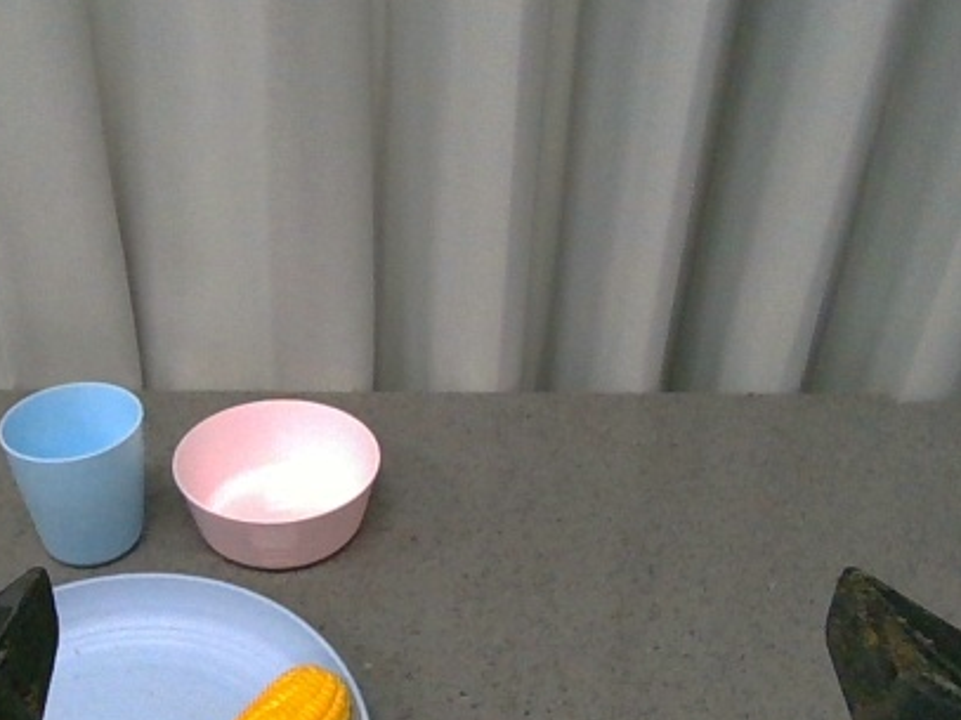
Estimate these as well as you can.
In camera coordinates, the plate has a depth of 47.1 cm.
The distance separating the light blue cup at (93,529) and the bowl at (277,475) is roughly 12.8 cm.
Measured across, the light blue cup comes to 6.8 cm.
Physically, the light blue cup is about 10.3 cm in length.
